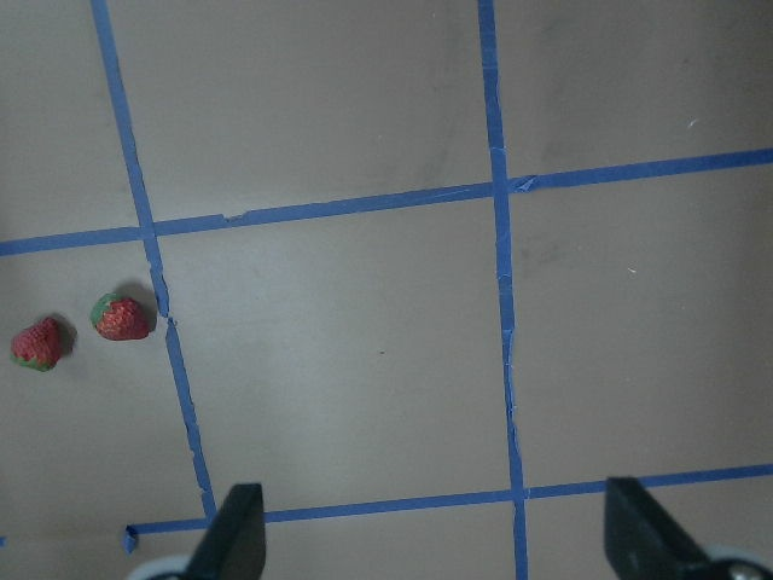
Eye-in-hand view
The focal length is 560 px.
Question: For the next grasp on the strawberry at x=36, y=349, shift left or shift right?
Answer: Left.

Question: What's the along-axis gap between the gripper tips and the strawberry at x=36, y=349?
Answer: 21.8 cm.

